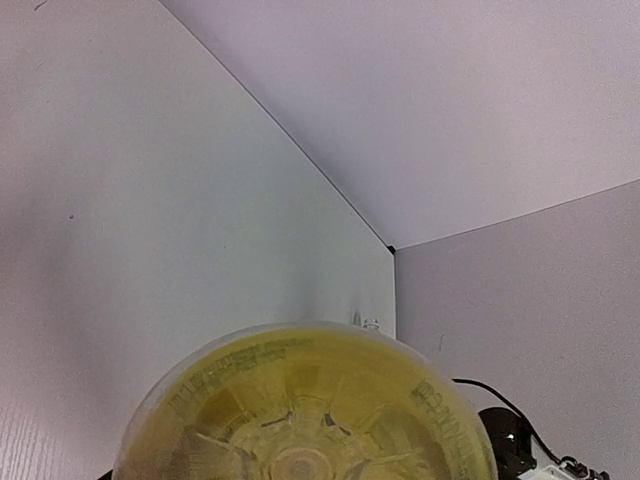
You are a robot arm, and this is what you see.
Depth reading at pixel column 246, row 302?
[A] 43 cm
[B] 65 cm
A
how far away is pixel column 106, row 427 from the camera in this shot
[A] 23 cm
[B] 33 cm
[C] 16 cm
A
Distance of pixel column 133, row 352 from camera < 20 cm?
[A] No
[B] Yes
A
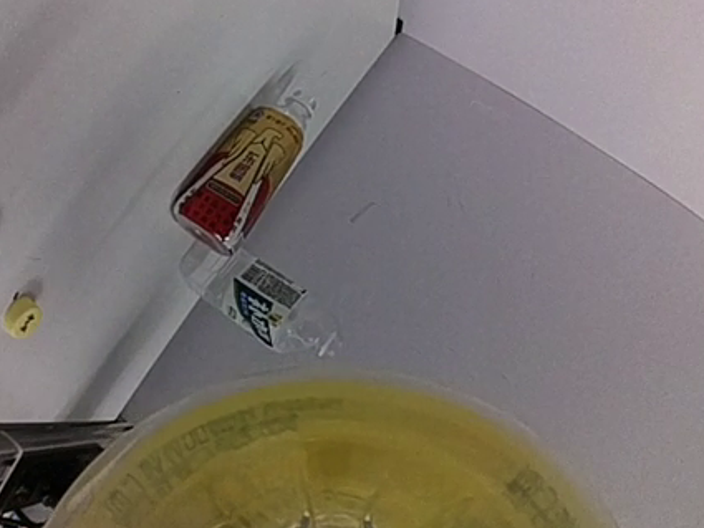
Depth reading at pixel column 297, row 139?
[A] 53 cm
[B] 37 cm
[C] 26 cm
[D] 77 cm
A
how far away is pixel column 403, row 230 from the camera in this shot
[A] 28 cm
[B] 48 cm
[C] 16 cm
[D] 81 cm
D
Distance of pixel column 626, row 275 from camera < 47 cm?
[A] No
[B] Yes
A
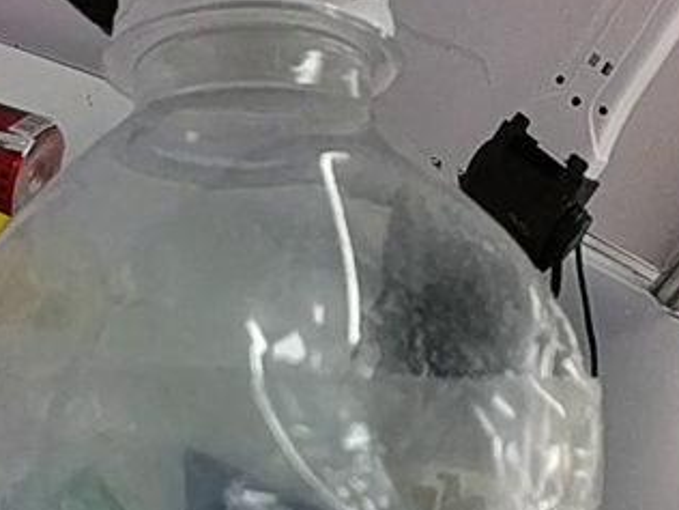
Depth reading at pixel column 634, row 78?
[A] 16 cm
[B] 26 cm
[C] 43 cm
[D] 9 cm
C
how far away is pixel column 622, row 233 from the camera in this shot
[A] 44 cm
[B] 73 cm
B
Distance of pixel column 495, row 18 from camera < 200 cm?
[A] Yes
[B] No
A
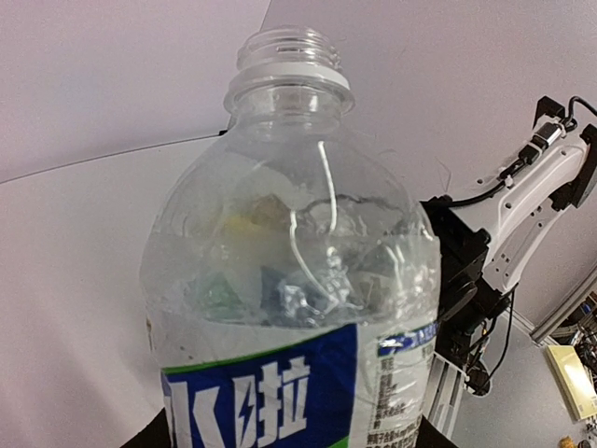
Depth reading at pixel column 520, row 427?
[A] 37 cm
[B] 22 cm
[C] 12 cm
A
how far away is pixel column 536, row 371 from the camera in this shot
[A] 73 cm
[B] 51 cm
[C] 35 cm
[D] 24 cm
B
Distance of pixel column 560, row 290 from camera < 100 cm?
[A] Yes
[B] No
A
